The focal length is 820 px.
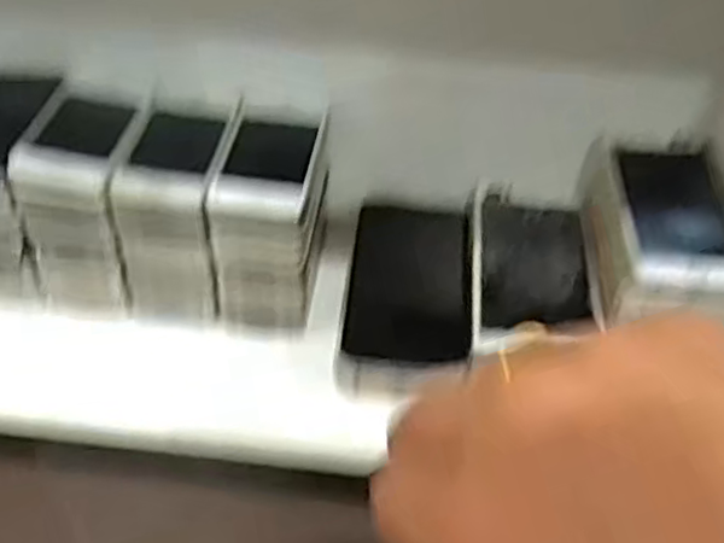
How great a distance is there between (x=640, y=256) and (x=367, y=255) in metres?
0.447

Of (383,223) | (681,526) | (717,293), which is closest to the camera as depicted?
(681,526)

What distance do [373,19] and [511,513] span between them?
46.5 centimetres

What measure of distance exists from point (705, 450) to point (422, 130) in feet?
1.526

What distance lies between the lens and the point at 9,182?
476mm

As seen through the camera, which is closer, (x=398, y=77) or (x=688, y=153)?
(x=688, y=153)

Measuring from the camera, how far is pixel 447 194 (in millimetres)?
591

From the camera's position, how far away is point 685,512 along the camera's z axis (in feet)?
0.442

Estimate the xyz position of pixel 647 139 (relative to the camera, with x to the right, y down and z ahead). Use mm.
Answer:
(183, -85, 532)

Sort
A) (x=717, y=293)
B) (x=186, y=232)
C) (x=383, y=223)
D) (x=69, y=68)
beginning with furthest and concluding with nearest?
(x=383, y=223), (x=69, y=68), (x=186, y=232), (x=717, y=293)

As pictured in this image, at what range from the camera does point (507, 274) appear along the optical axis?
0.514m

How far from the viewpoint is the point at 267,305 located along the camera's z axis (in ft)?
1.705

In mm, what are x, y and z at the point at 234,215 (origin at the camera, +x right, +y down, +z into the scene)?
(-74, -33, 474)

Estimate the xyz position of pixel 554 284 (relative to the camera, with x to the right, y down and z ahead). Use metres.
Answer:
(0.118, 0.008, 0.506)

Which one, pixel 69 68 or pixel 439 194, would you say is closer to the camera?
pixel 69 68

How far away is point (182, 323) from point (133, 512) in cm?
15.8

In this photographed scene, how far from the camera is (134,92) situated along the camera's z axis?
1.790 feet

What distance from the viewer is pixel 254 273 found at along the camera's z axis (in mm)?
500

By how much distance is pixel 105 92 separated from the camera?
0.541m

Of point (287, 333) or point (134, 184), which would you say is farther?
point (287, 333)

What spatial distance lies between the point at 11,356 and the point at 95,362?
0.054 meters

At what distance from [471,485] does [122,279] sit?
40.9cm

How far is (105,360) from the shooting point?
0.534 meters
